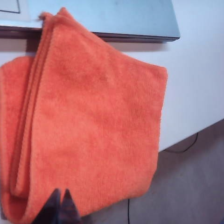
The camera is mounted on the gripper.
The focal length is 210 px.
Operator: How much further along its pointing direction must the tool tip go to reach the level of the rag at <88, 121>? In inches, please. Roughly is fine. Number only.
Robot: 4
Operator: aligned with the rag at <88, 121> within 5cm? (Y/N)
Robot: Y.
